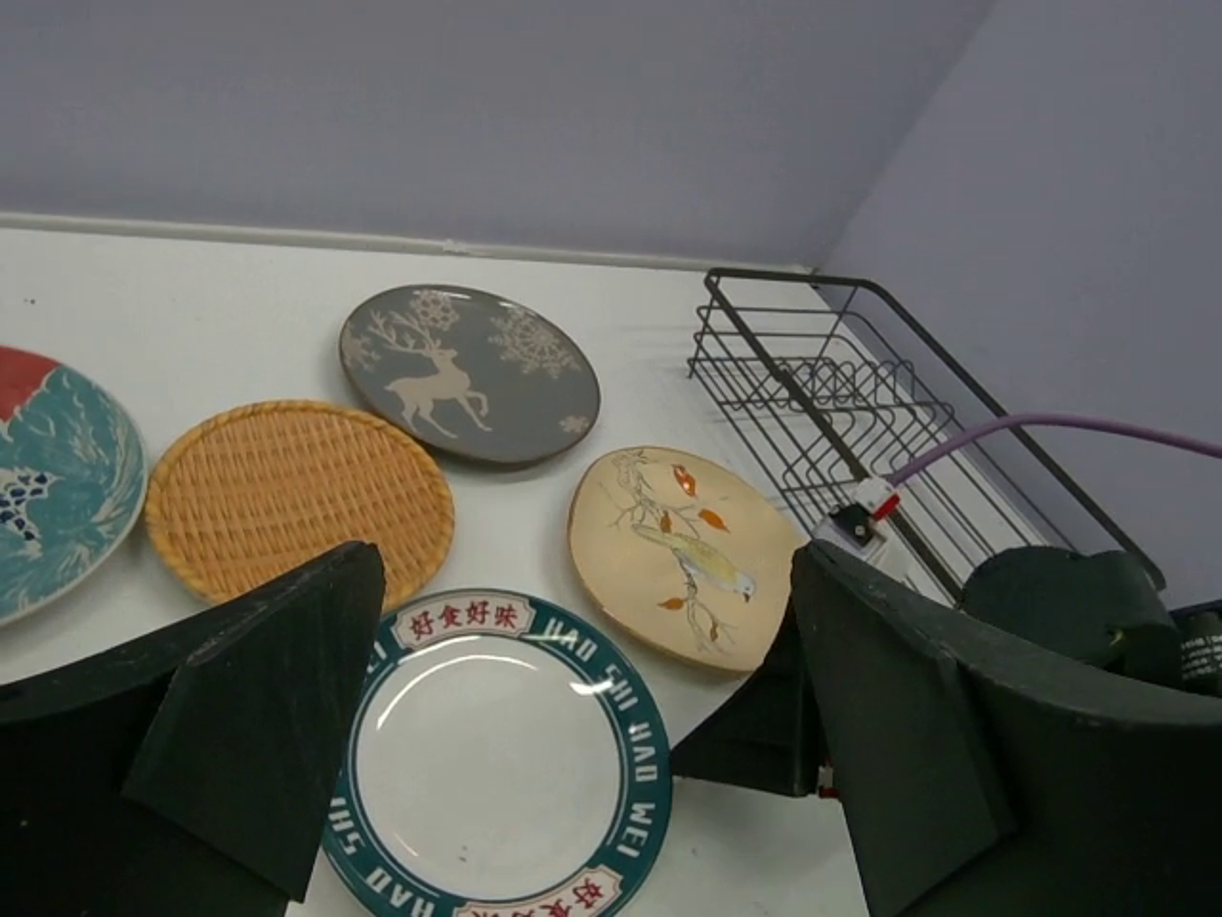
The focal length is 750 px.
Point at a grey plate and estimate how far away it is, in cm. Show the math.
Position in the image: (464, 367)
Edge pixels: (343, 327), (597, 418)
Apparent span = sqrt((597 - 343)^2 + (418 - 327)^2) = 270 px
Actual span: about 21.1 cm
Depth = focal length * actual span / apparent span = 750 * 21.1 / 270 = 58.6 cm
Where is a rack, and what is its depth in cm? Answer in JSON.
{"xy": [825, 381], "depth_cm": 84.3}
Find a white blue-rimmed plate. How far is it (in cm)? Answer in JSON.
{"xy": [503, 791], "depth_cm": 40.2}
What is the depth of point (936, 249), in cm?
92.0
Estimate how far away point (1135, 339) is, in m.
0.750
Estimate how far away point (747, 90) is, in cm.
78.3
